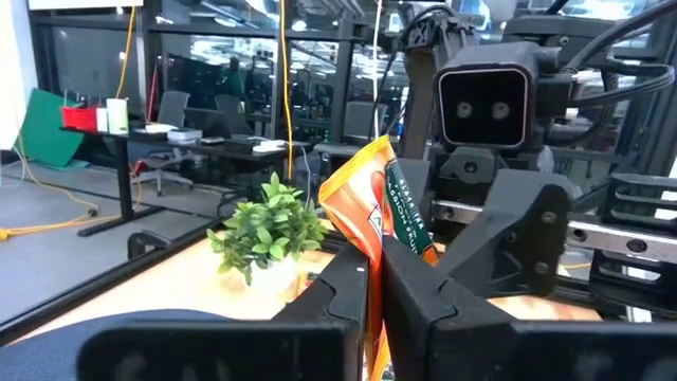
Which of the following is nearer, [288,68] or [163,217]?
[163,217]

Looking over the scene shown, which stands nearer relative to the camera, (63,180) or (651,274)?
(651,274)

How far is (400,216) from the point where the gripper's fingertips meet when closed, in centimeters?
1.8

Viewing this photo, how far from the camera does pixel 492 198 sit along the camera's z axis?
0.159 metres

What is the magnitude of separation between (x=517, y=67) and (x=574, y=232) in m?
0.084

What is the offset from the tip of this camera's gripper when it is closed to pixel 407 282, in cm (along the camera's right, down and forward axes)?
(0.5, 0.1, -3.4)

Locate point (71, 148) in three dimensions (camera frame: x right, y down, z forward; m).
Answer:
(-2.764, -0.460, 3.466)

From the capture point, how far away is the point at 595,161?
2.527 meters

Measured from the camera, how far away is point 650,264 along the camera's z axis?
15.8 centimetres

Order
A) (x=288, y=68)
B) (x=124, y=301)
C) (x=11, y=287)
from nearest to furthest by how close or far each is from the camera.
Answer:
1. (x=124, y=301)
2. (x=11, y=287)
3. (x=288, y=68)

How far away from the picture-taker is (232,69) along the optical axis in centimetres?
342.6

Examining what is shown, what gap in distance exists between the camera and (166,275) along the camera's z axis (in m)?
0.540

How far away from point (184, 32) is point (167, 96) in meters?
0.739

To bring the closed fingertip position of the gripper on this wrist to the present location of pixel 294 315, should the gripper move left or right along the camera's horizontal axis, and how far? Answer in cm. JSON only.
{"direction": "left", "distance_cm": 1.8}

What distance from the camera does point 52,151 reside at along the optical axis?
137.20 inches

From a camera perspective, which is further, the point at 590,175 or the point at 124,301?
the point at 590,175

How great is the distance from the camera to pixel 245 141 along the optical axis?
2.053 metres

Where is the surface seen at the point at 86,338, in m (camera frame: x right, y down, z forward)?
(-0.290, 0.164, 0.384)

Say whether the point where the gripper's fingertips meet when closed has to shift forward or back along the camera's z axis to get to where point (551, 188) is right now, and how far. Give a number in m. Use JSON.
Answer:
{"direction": "forward", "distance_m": 0.040}

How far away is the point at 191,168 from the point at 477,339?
3689 mm

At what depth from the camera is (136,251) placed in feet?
1.918

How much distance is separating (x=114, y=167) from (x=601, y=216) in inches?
172.03

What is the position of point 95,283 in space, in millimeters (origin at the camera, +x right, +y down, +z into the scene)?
(-345, 125, 476)

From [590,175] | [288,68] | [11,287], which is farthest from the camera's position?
[288,68]

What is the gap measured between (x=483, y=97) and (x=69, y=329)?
1.621 ft

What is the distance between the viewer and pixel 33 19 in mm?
3586

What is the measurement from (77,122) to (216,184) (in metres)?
1.196
